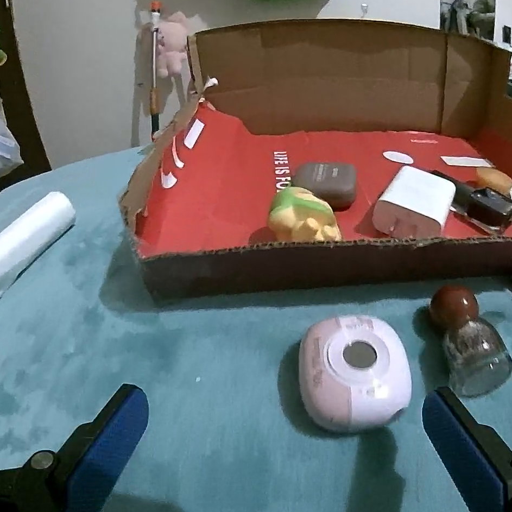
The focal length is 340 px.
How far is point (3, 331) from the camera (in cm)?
17.2
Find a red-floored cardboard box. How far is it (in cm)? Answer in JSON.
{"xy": [299, 92], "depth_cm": 32.5}
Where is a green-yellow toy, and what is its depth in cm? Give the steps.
Location: (299, 215)
Edge pixels: (269, 213), (334, 213)
Size in pixels = 334 - 269 = 65 px
Physical size ~ 3.6 cm
Depth = focal length * physical size / size in pixels = 340 * 3.6 / 65 = 18.8 cm
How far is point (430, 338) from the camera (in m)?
0.156
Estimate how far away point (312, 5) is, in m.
0.890
